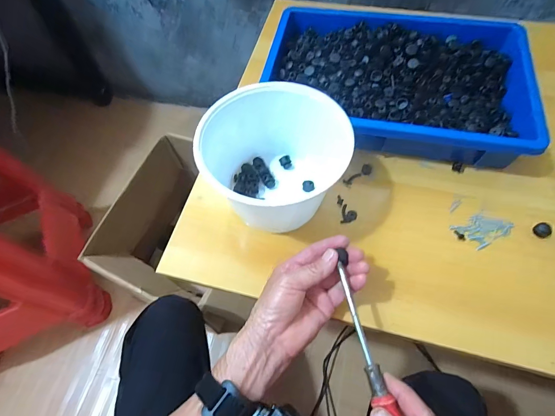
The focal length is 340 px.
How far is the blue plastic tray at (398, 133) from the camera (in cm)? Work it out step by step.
Edges: (260, 76), (541, 101)
Actual size ~ 42.6 cm
Apparent size = sqrt((541 - 260)**2 + (101 - 76)**2) = 282 px
Depth = focal length * actual size / apparent size = 340 * 42.6 / 282 = 51.4 cm
